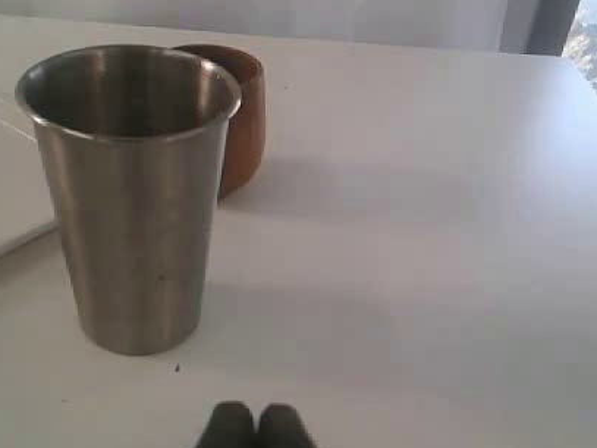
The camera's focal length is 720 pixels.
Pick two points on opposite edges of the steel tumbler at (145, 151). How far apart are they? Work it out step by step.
Actual size ≈ 13.6 cm
Edges: (115, 45), (195, 328)
Apparent size = √((195 − 115)² + (328 − 45)²) = 294 px
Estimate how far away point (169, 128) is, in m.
0.337
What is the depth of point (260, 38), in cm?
71.3
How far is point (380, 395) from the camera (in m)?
0.334
